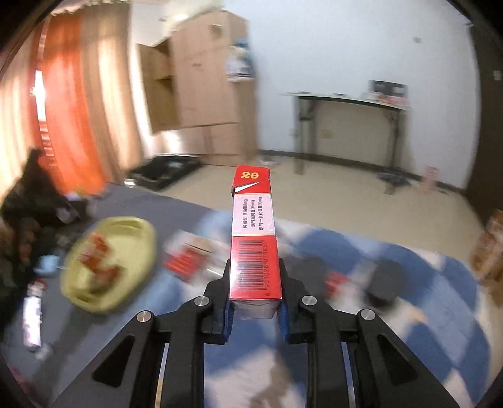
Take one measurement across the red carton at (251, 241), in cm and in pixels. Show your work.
Real size ~ 2.3 cm
Opposite edges: (231, 241), (276, 242)
Size in the image = sqrt((276 - 231)**2 + (242 - 241)**2) = 45 px
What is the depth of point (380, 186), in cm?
146.3
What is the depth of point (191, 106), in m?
1.755
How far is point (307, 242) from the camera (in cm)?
33.4
